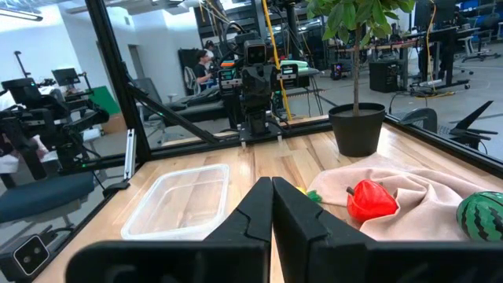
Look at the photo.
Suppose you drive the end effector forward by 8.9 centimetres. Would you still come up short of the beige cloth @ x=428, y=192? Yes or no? Yes
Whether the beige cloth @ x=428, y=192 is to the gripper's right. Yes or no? Yes
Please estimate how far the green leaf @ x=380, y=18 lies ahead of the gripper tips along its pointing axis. 0.379 metres in the pointing direction.
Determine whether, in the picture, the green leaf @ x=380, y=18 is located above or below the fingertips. The green leaf @ x=380, y=18 appears above the fingertips in the picture.
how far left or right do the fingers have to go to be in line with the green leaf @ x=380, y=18 0.210 metres right, approximately.
